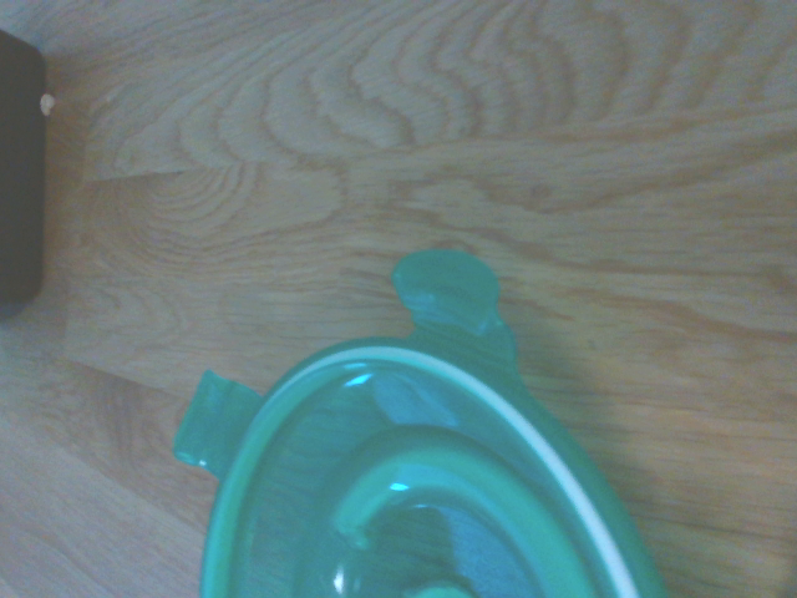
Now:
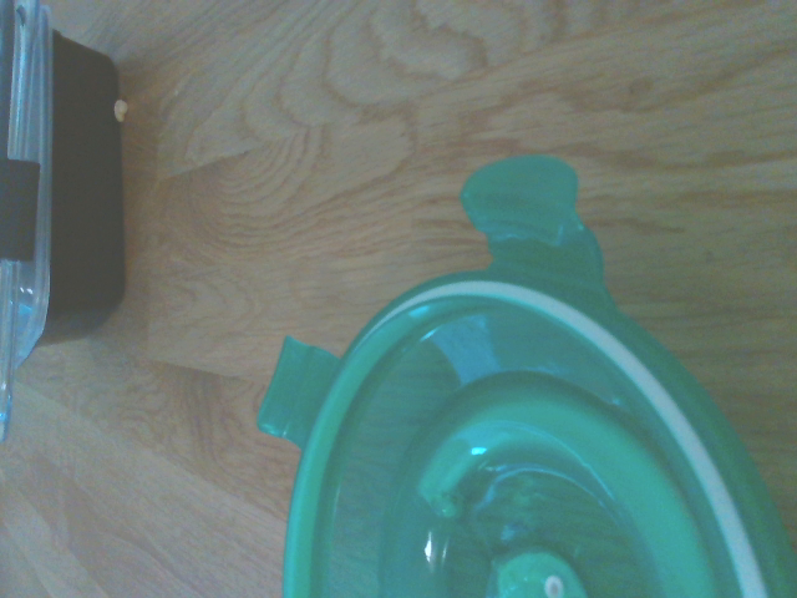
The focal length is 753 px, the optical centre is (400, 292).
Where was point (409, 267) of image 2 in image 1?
[334, 310]
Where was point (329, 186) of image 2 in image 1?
[262, 221]
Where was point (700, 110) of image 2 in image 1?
[588, 220]
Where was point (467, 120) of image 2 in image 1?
[394, 187]
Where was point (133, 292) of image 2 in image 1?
[52, 289]
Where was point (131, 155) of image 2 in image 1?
[55, 151]
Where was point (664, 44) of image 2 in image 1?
[563, 158]
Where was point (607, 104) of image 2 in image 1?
[514, 199]
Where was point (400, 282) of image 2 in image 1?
[325, 322]
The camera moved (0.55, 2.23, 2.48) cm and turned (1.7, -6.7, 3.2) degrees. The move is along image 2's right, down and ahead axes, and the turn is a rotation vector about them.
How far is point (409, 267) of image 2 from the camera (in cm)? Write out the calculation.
Same point in image 1: (334, 310)
Lens distortion: small
With the camera's turn undone = (334, 310) rotated by (-1.7, 6.7, -3.2) degrees = (424, 333)
Parallax in y = 333 - 267 = 66 px
Pixels from centre = 333 - 292 = 41 px
Depth = (focal length * move down - pixels from centre * move ahead) / parallax = (753 * 2.23 - 41 * 2.48) / 66 = (1679.19 - 101.68) / 66 = 1577.51 / 66 = 23.9 cm
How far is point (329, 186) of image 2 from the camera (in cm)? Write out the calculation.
Same point in image 1: (262, 221)
Lens distortion: small
With the camera's turn undone = (262, 221) rotated by (-1.7, 6.7, -3.2) degrees = (349, 250)
Parallax in y = 250 - 186 = 64 px
Pixels from centre = 250 - 292 = -42 px
Depth = (focal length * move down - pixels from centre * move ahead) / parallax = (753 * 2.23 - (-42) * 2.48) / 64 = (1679.19 - (-104.16)) / 64 = 1783.35 / 64 = 27.9 cm
